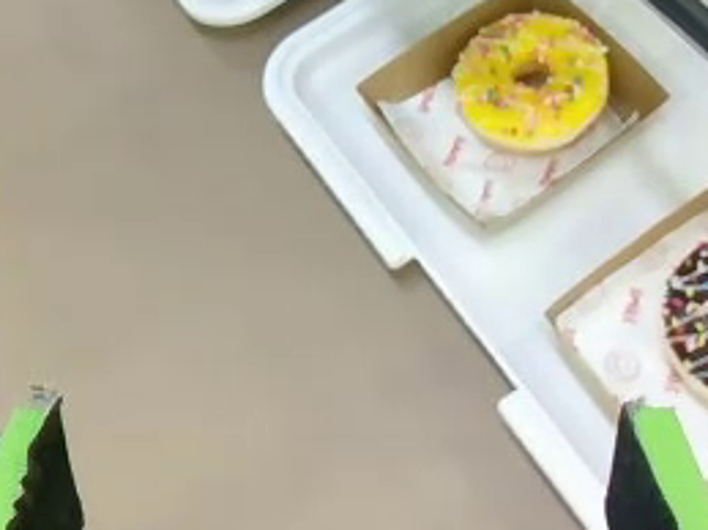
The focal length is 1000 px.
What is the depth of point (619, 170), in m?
0.561
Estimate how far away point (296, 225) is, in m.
0.607
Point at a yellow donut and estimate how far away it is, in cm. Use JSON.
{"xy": [528, 80], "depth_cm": 58.3}
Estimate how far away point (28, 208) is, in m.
0.660
